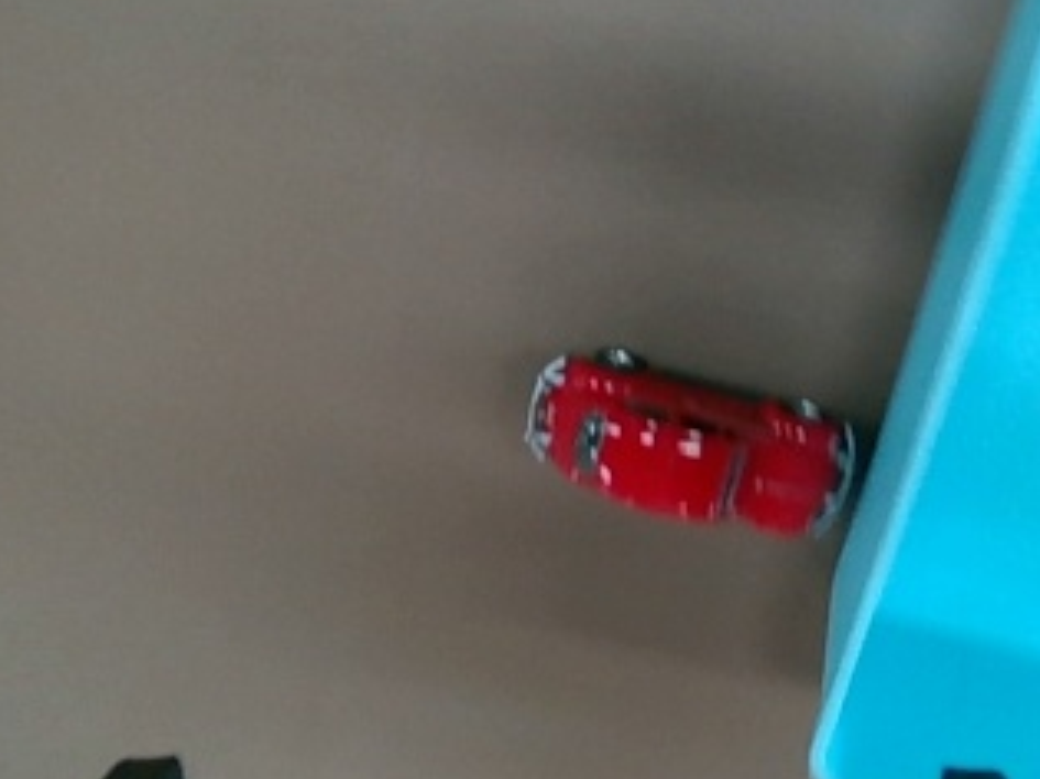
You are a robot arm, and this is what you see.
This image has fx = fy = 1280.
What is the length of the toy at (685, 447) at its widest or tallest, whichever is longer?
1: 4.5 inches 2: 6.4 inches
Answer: 1: 4.5 inches
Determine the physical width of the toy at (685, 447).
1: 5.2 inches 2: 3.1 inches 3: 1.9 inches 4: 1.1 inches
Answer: 3: 1.9 inches
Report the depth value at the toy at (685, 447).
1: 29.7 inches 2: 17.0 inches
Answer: 2: 17.0 inches
